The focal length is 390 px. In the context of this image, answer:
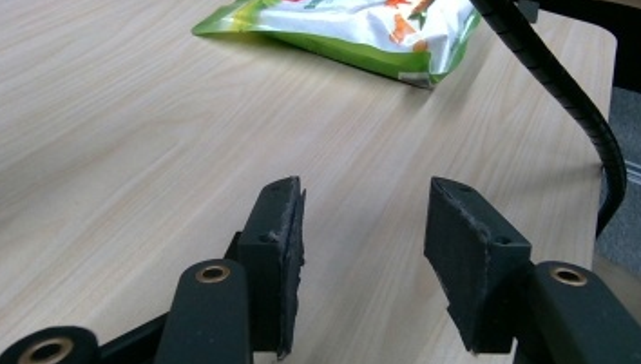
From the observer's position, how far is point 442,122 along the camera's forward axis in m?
0.259

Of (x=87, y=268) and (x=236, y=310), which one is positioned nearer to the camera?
(x=236, y=310)

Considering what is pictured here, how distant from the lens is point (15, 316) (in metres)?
0.164

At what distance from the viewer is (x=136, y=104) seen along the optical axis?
0.844 feet

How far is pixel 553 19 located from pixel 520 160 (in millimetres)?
219

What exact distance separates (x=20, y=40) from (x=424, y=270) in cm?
33.0

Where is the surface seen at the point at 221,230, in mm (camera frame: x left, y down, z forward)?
(49, 24, 196)

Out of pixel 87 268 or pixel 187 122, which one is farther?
pixel 187 122

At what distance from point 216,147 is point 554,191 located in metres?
0.199

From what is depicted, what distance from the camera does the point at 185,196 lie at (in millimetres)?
209

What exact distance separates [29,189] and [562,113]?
33.3 cm

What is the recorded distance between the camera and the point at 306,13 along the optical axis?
29.0 centimetres

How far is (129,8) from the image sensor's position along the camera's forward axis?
0.340m

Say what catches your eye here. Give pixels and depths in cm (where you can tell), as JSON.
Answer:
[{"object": "ribbed black cable", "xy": [564, 86]}, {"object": "pale wooden table", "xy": [111, 140], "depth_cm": 23.4}]

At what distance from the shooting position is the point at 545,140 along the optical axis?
252mm

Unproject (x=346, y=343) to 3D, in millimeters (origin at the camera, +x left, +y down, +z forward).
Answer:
(-11, 67, 162)

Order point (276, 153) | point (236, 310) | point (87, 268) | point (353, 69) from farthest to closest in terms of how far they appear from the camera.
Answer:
point (353, 69)
point (276, 153)
point (87, 268)
point (236, 310)

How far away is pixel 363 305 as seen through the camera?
173mm
